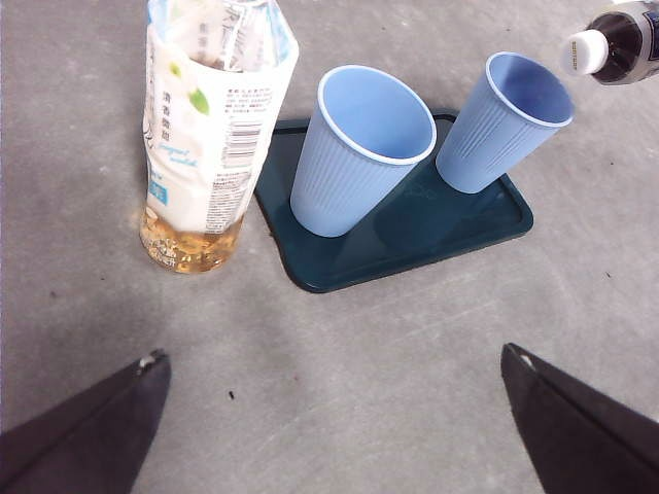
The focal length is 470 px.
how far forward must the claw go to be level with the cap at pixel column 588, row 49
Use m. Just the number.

0.321

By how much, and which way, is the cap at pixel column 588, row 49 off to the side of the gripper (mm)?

right 209

